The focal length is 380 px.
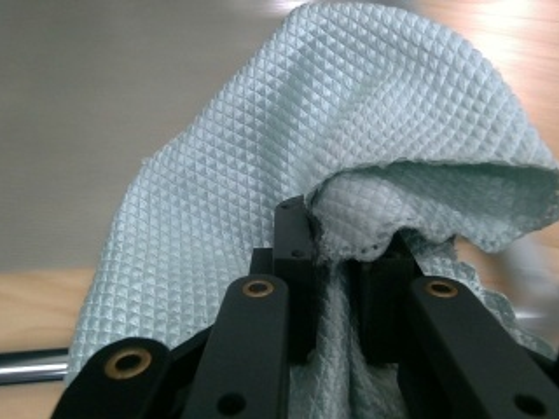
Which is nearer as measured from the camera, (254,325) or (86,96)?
(254,325)

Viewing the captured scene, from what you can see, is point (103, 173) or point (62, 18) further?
point (62, 18)

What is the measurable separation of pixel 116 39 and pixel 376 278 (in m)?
0.168

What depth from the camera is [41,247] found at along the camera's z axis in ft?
0.394

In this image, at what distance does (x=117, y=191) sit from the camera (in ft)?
0.428

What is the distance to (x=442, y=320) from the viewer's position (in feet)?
0.197

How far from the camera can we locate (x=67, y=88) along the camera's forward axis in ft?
0.526

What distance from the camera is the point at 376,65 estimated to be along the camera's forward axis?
8.1 centimetres

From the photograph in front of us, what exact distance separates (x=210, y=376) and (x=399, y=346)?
4.1cm

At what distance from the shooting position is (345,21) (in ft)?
0.273

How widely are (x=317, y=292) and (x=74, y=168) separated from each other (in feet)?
0.340

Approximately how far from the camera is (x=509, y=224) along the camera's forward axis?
0.078 metres

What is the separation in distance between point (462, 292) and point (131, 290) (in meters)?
0.069

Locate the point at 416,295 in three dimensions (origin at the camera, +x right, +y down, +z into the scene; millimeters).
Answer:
(25, 16, 67)

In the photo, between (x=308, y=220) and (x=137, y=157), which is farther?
(x=137, y=157)

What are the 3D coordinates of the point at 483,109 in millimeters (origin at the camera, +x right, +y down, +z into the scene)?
(39, -19, 71)

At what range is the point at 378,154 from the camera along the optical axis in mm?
76

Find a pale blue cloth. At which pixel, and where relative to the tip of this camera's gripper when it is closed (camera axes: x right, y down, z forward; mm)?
[345,138], offset (0, -22, -31)
